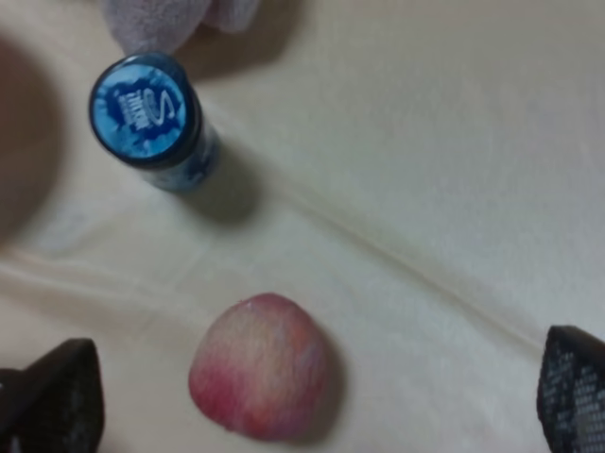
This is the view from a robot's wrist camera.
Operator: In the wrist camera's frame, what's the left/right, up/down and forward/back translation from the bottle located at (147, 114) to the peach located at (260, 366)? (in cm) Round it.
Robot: right: 5 cm, down: 11 cm and forward: 1 cm
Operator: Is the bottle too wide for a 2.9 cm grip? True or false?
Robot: true
